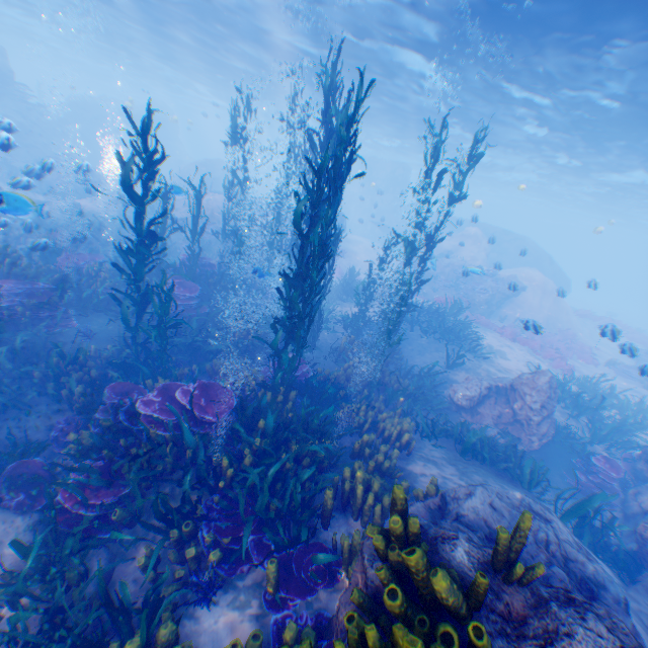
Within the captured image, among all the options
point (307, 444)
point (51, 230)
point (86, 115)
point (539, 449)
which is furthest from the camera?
point (86, 115)

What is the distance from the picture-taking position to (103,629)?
3.90 metres

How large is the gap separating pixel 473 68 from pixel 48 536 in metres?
22.2

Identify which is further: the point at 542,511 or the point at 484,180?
the point at 484,180

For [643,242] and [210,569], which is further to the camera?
[643,242]

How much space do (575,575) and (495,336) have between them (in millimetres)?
15186

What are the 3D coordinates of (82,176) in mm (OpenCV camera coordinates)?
(-9567, -5836, 12836)

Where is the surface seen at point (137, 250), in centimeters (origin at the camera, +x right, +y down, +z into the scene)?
(-417, -164, 724)

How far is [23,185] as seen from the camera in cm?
1041

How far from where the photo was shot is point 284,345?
25.4 feet

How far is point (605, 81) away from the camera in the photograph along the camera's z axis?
13773mm

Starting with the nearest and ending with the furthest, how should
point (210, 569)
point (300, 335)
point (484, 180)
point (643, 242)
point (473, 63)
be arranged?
point (210, 569)
point (300, 335)
point (473, 63)
point (484, 180)
point (643, 242)

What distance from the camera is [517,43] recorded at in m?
12.8

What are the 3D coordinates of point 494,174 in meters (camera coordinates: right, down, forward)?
(21.70, -19.00, 41.22)

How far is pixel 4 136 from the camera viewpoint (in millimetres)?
8375

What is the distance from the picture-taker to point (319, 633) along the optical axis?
12.9 ft

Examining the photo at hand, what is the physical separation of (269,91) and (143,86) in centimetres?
3148

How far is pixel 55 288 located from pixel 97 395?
4173 millimetres

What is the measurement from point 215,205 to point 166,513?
19.7 metres

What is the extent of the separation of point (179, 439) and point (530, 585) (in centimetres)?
570

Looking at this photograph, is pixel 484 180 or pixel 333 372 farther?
pixel 484 180

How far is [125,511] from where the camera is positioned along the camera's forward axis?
5117 mm

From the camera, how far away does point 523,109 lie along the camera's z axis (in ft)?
62.3
